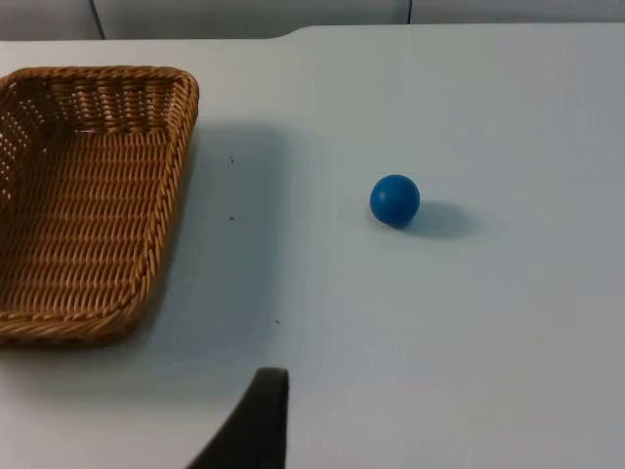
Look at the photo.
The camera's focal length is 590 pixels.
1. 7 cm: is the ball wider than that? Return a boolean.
False
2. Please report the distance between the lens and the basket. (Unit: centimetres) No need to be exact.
Roughly 53 cm
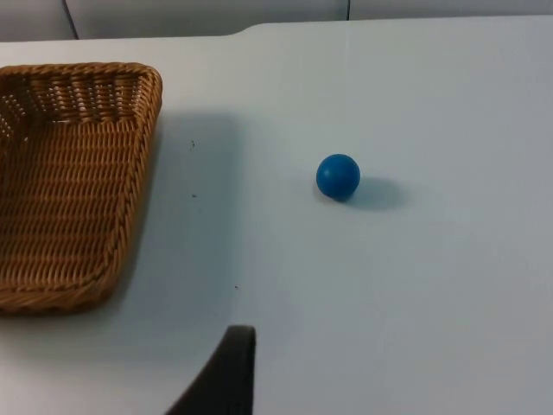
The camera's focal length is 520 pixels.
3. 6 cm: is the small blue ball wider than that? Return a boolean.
False
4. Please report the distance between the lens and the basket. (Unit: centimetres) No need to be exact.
Roughly 44 cm
